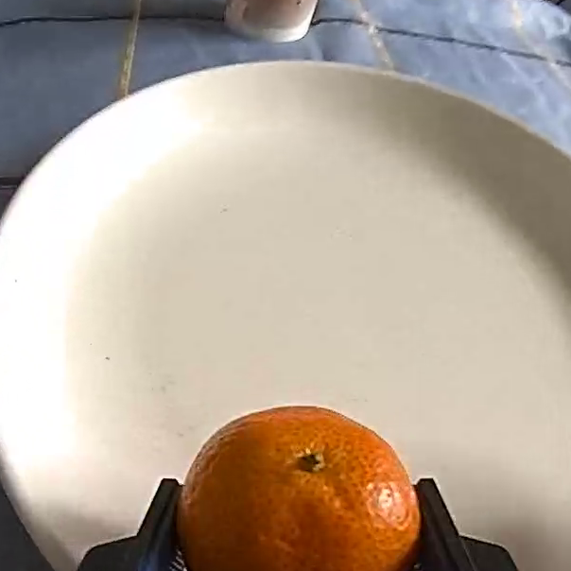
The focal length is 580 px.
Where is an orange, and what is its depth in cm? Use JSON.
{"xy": [296, 507], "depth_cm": 9.2}
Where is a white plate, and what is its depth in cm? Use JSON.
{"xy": [370, 247], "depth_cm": 21.8}
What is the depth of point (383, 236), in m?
0.223
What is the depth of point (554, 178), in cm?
23.6
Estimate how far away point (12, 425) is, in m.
0.125
